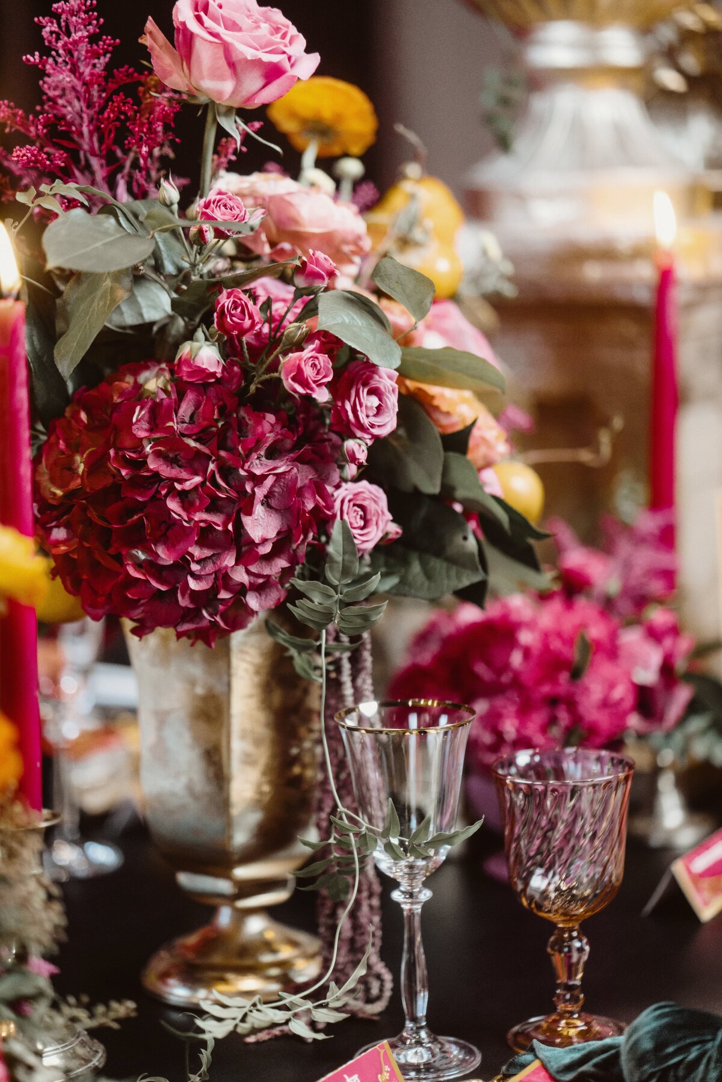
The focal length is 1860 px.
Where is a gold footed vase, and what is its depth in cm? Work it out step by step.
Position in the image: (230, 806)
Opposite edges: (220, 640), (239, 995)
Span in pixels = √((239 − 220)² + (995 − 640)²) = 356 px
Actual span ≈ 20.3 cm
Distance = focal length × actual span ÷ span in pixels = 1860 × 20.3 ÷ 356 = 106.1 cm
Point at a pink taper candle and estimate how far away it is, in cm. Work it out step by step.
Position in the image: (665, 362)
Opposite edges: (662, 507), (665, 193)
Span in pixels = √((665 − 662)² + (507 − 193)²) = 314 px
Actual span ≈ 22.3 cm
Distance = focal length × actual span ÷ span in pixels = 1860 × 22.3 ÷ 314 = 132.1 cm
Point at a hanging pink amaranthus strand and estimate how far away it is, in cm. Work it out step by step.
Position in the image: (368, 888)
Opposite edges: (342, 655), (358, 1015)
Span in pixels = √((358 − 342)² + (1015 − 655)²) = 360 px
Actual span ≈ 20.2 cm
Distance = focal length × actual span ÷ span in pixels = 1860 × 20.2 ÷ 360 = 104.4 cm
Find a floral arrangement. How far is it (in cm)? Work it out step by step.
Position in the image: (566, 651)
Opposite edges: (393, 694), (672, 590)
Span in pixels = √((672 − 393)² + (694 − 590)²) = 298 px
Actual span ≈ 20.3 cm
Distance = focal length × actual span ÷ span in pixels = 1860 × 20.3 ÷ 298 = 126.7 cm
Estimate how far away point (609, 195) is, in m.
1.459
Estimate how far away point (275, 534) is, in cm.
94.5
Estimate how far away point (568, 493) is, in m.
1.557
